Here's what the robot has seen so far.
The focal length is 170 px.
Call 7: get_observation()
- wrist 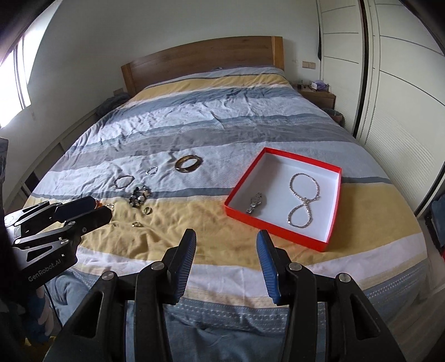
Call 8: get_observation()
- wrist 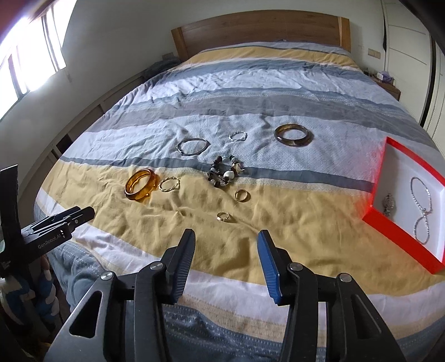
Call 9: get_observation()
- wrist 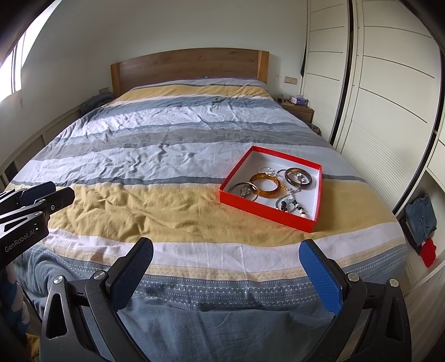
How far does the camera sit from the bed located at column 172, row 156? About 49.8 centimeters.
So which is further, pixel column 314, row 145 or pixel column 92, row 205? I'd go with pixel column 314, row 145.
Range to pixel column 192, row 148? Approximately 53.1 centimeters.
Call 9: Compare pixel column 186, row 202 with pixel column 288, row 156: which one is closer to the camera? Pixel column 186, row 202 is closer.
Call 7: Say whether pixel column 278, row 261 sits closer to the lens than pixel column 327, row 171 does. yes
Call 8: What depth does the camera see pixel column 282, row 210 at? That's 23.3 centimeters.
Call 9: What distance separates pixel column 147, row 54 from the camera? Depth: 132.2 centimeters.
